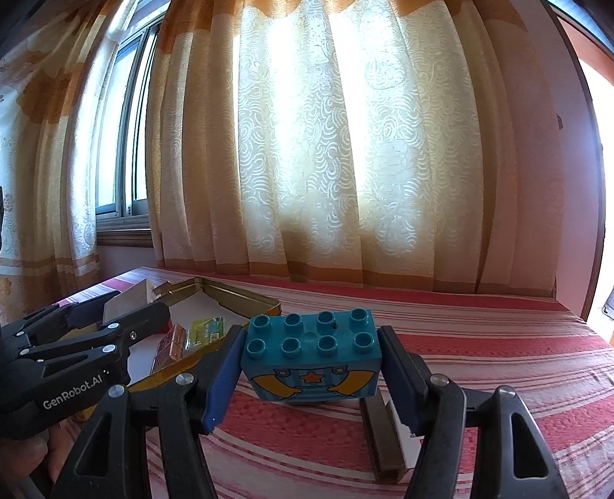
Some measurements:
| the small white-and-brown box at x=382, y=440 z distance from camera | 13.3 centimeters |
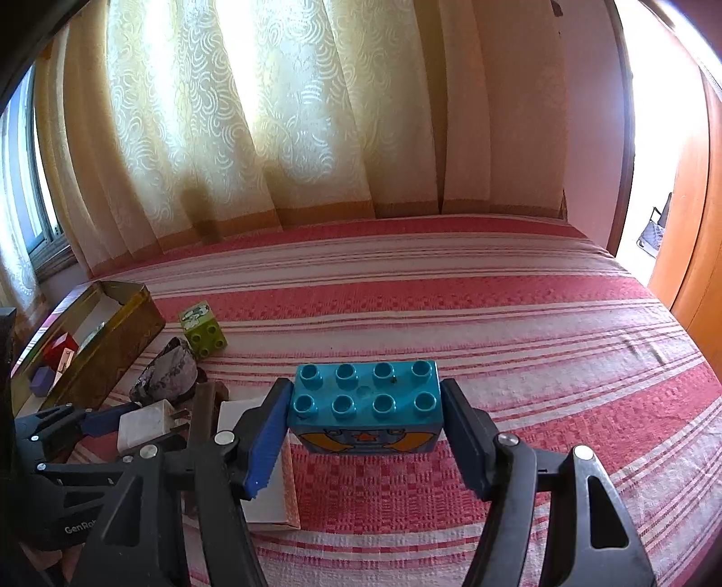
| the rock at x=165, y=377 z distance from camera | 15.4 centimeters |
